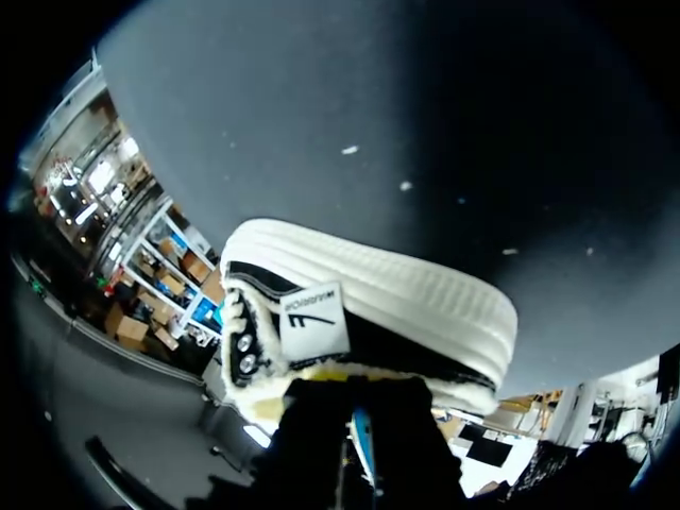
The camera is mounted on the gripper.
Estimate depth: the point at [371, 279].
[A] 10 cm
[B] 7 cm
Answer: [A]
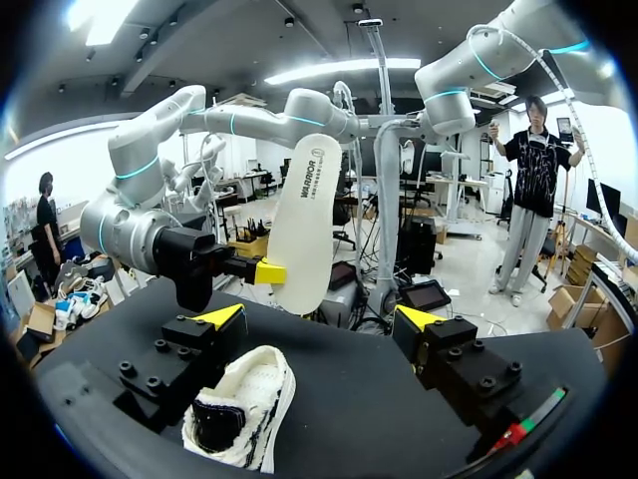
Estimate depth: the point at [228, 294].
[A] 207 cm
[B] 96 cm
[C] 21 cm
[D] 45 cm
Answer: [D]
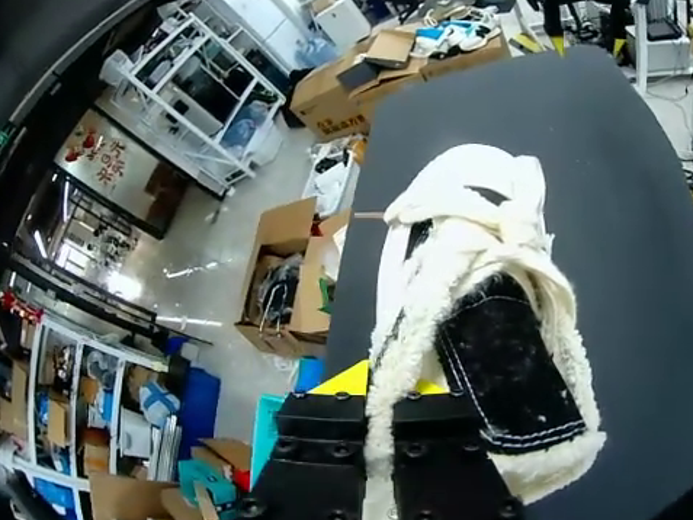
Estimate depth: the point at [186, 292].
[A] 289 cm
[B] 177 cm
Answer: [A]
